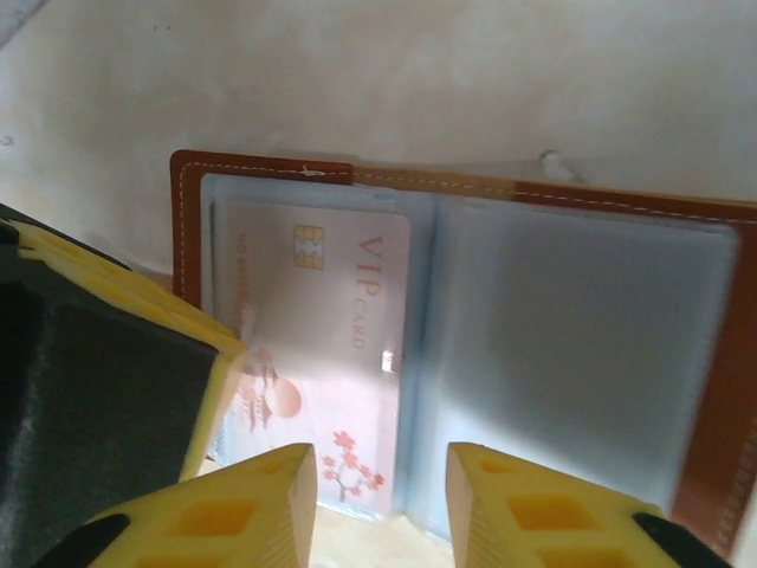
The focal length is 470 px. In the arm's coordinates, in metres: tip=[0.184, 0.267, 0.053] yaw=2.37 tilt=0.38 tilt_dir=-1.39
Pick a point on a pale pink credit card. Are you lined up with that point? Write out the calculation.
Pale pink credit card: pixel (311, 281)
Going straight down, the gripper lands at: (420, 390)
Gap right in the picture ≈ -0.029 m
Gap up in the picture ≈ 0.029 m
Picture right, in the arm's axes = (cos(yaw), sin(yaw)) = (cos(2.37), sin(2.37)) = (-0.717, 0.697)
Picture up, in the arm's axes = (-sin(yaw), cos(yaw)) = (-0.697, -0.717)
Move = gap right · picture right + gap up · picture up = -0.029 · (-0.717, 0.697) + 0.029 · (-0.697, -0.717) = (0.001, -0.041) m
Target = tip + move = (0.184, 0.267) + (0.001, -0.041) = (0.185, 0.226) m
Length of the move = √(0.001² + (-0.041)²) = 0.041 m
Lined up (within 0.02 m)? 0.041 ≥ 0.02, so no
